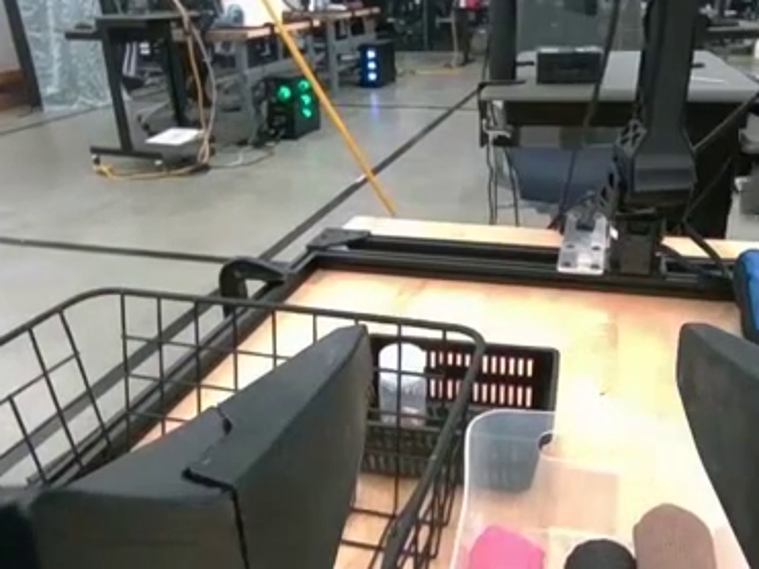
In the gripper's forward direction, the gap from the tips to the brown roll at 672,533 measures 164mm.
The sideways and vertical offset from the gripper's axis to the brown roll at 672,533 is 93mm right and 201mm down.
